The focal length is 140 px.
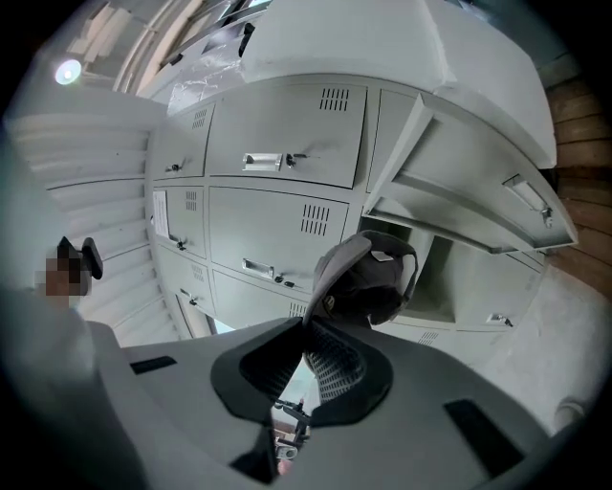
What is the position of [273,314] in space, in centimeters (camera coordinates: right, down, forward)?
(-11.4, 23.1, 45.3)

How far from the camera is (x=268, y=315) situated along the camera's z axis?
0.463m

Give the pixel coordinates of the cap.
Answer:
(374,272)

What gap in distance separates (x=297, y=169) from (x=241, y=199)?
0.179 meters

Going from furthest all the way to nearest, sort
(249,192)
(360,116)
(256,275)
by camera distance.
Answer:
(256,275), (249,192), (360,116)

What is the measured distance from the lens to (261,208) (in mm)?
359

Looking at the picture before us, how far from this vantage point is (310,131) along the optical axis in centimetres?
27.1

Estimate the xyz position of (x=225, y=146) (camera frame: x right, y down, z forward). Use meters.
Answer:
(-0.233, -0.279, 0.328)

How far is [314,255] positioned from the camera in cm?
36.0

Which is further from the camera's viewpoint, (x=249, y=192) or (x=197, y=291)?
(x=197, y=291)

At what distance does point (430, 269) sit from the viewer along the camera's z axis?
1.610ft

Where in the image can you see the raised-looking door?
(478,196)

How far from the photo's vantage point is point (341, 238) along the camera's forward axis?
13.08 inches

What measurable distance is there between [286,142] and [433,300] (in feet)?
2.253

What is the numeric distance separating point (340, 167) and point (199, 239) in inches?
20.22

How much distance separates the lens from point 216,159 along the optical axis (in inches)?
13.55

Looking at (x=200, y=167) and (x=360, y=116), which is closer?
(x=360, y=116)

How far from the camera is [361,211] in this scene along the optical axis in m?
0.304

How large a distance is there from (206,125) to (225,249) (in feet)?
1.346
